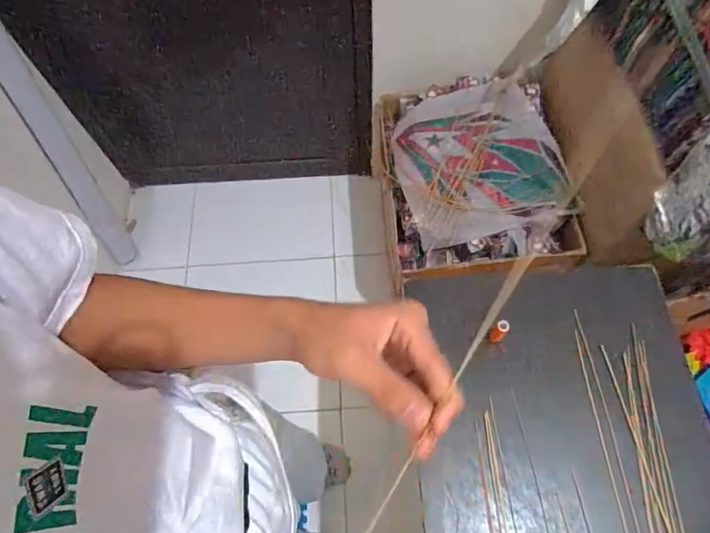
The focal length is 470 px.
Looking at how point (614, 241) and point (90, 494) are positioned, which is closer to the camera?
point (90, 494)

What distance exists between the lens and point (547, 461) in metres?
0.64

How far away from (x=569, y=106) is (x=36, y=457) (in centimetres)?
111.5

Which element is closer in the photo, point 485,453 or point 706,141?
point 485,453

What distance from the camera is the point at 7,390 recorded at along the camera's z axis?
0.22 meters

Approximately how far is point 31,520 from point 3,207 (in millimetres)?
206

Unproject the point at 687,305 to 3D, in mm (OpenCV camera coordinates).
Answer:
(759, 90, 1077)

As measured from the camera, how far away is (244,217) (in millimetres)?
1779

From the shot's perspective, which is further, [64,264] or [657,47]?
[657,47]

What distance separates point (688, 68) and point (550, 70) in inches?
11.82

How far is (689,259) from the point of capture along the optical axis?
825 mm

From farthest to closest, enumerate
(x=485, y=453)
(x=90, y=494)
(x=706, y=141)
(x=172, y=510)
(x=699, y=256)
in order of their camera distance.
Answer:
1. (x=699, y=256)
2. (x=706, y=141)
3. (x=485, y=453)
4. (x=172, y=510)
5. (x=90, y=494)

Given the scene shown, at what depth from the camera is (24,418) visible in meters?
0.22

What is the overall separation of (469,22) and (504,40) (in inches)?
4.41

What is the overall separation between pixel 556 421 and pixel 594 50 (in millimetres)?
736

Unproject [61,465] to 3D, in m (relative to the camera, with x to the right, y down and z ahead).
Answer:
(-0.146, 0.099, 0.235)

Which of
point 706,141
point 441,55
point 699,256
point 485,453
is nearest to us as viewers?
point 485,453

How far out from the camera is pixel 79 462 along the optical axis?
0.814 feet

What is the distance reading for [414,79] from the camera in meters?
1.56

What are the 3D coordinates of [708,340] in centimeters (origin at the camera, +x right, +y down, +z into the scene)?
(91.7, 19.3, 122.5)

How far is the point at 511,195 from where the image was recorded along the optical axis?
111.4 centimetres

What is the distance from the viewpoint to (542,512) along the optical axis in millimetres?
612

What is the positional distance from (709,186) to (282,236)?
50.46 inches
